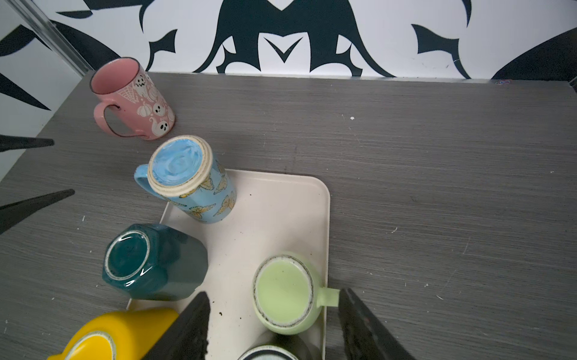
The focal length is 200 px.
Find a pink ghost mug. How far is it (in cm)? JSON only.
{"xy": [139, 93], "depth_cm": 34.7}
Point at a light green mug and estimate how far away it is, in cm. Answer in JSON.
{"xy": [291, 296], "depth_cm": 18.6}
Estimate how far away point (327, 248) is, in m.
0.289
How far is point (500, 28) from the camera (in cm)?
36.3
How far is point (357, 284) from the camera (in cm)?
27.5
